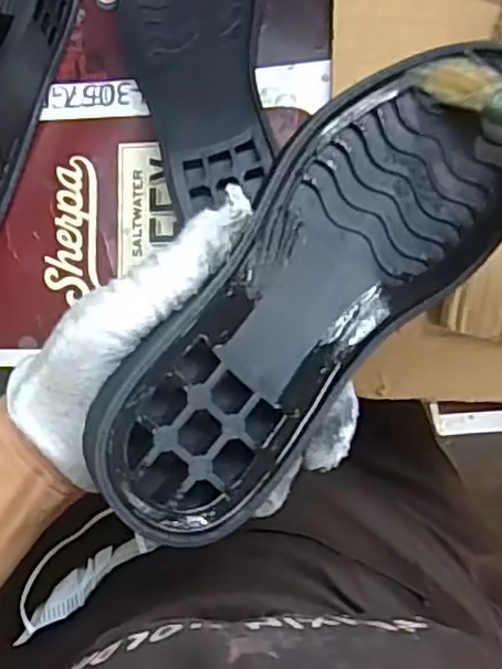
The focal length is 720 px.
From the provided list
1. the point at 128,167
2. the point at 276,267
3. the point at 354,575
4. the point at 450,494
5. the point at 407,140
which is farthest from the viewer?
the point at 450,494

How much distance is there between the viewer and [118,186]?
42.0cm

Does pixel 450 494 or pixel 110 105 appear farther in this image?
pixel 450 494

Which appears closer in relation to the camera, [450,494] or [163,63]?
[163,63]

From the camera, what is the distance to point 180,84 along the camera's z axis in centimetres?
40.6

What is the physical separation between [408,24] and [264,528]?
0.938 feet

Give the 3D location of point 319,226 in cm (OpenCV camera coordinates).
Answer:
(2.3, -3.8, 25.8)

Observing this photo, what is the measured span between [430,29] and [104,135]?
0.191 metres

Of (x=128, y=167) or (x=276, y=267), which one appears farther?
(x=128, y=167)

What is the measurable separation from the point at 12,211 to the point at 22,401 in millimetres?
199

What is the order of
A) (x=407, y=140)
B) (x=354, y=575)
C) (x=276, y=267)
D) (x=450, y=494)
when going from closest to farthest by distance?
(x=276, y=267)
(x=407, y=140)
(x=354, y=575)
(x=450, y=494)

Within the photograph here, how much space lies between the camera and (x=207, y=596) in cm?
35.3

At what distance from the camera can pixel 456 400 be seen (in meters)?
0.410

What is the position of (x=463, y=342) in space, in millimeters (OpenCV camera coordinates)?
(112, 4, 404)

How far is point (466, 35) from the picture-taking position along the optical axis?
16.22 inches

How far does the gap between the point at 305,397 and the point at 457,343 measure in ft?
0.592

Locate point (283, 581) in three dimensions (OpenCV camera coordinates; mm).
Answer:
(15, 122, 365)

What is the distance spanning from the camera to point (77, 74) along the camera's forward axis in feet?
1.391

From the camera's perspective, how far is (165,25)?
1.358 ft

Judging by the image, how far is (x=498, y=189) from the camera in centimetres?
29.0

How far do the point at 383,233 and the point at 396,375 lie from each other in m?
0.146

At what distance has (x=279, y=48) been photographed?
0.419m

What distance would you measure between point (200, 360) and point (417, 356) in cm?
19.2
